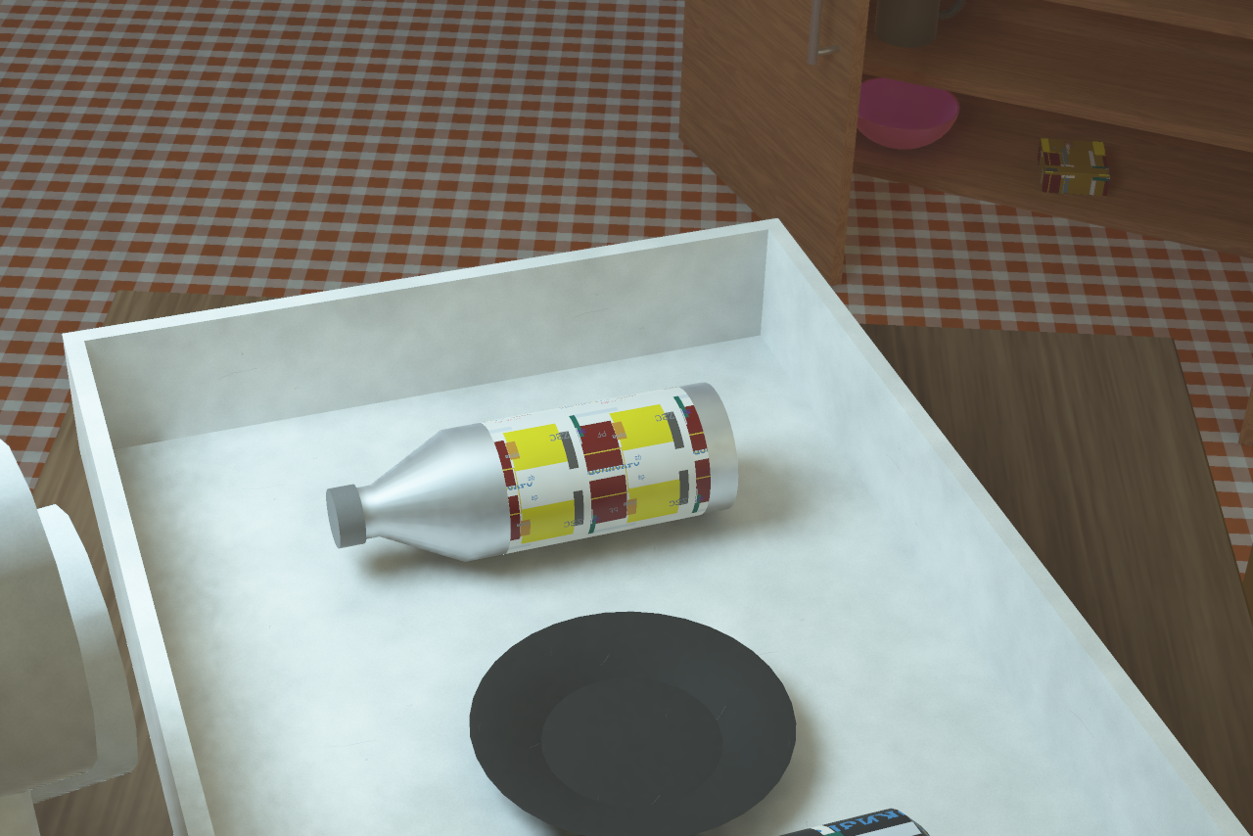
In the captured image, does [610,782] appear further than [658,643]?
No

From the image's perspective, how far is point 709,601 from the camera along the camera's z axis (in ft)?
3.58

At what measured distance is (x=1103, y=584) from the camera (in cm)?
111.5

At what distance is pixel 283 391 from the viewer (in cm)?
119.3

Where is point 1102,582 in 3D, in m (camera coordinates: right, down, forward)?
(0.241, 0.084, 1.116)

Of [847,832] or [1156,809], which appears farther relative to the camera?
[1156,809]

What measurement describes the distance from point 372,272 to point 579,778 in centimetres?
152.4

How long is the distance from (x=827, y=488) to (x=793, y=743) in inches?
8.29

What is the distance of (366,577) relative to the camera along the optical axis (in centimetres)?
110.0

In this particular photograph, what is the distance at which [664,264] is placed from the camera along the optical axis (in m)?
1.23

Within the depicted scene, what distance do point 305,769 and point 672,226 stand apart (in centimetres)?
161.5

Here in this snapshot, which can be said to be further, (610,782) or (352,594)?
(352,594)

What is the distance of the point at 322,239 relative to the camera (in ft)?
8.22

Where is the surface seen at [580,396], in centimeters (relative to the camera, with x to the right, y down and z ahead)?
(-2.6, -1.2, 122.9)

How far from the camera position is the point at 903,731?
1.02 metres

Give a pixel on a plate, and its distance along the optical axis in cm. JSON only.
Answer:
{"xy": [632, 725], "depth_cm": 101.5}

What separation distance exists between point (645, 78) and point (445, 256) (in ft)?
1.63

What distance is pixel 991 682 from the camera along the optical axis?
3.445ft
